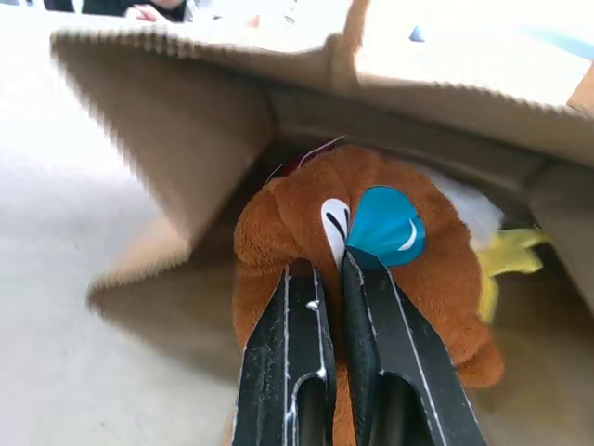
What's the distance to the brown plush toy at <429, 290> from the camera position?
Answer: Measured from the camera, the brown plush toy at <429, 290> is 11 centimeters away.
The surface at <249, 342> further away than the surface at <490, 376>? Reply YES or NO.
Answer: NO
What distance separates the surface at <494, 226> from the brown plush toy at <429, 290>?
Answer: The distance from the surface at <494, 226> to the brown plush toy at <429, 290> is 8 centimeters.
Which is the more faraway one, the surface at <19, 251> or the surface at <78, 321>?
Answer: Of the surface at <19, 251> and the surface at <78, 321>, the more remote from the camera is the surface at <19, 251>.
What distance separates the surface at <91, 400> from the surface at <19, 251>?
Answer: Going straight from the surface at <91, 400> to the surface at <19, 251> covers 8 centimeters.
The surface at <494, 226> or the surface at <91, 400>: which one is farther away from the camera?
Answer: Comparing the surface at <494, 226> with the surface at <91, 400>, the object at greater depth is the surface at <494, 226>.
Depth to the surface at <175, 350>, please.
Answer: The surface at <175, 350> sits 13 centimeters from the camera.
What's the as-the-crow-flies distance from the surface at <78, 321> to the surface at <249, 342>?
Answer: The actual distance between the surface at <78, 321> and the surface at <249, 342> is close to 10 centimeters.
